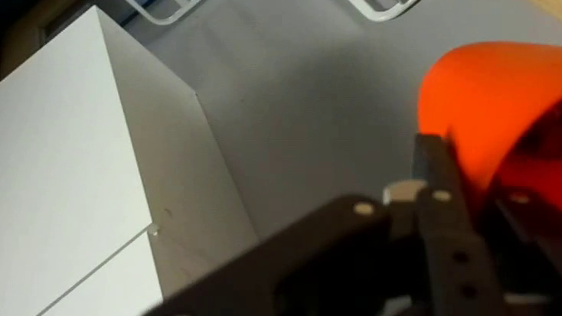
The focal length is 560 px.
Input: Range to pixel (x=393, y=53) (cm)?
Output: That's 125.4 cm.
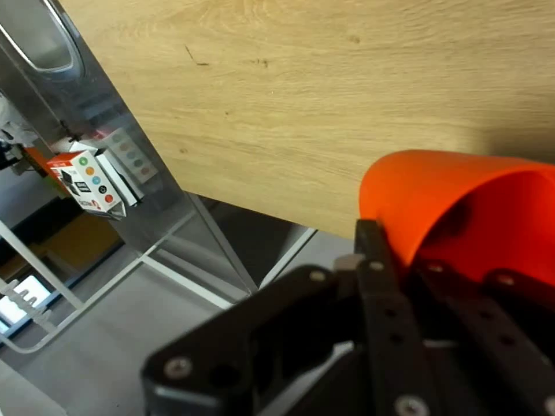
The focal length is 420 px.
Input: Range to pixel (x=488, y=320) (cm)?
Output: That's 9.3 cm.
